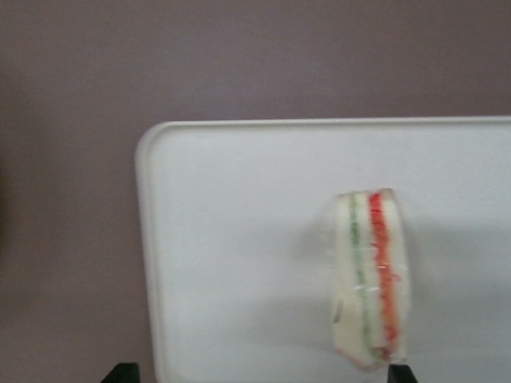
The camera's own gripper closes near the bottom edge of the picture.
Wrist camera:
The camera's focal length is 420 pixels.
Operator: how far is the hand from the tray at (232, 241) at the finger tips
I need it in inches. Leave out the unit.
Robot: 8.9
Operator: Measure how far the sandwich at (371, 278) is from the gripper's fingertips. I need it in inches. Leave out the unit.
Robot: 7.1
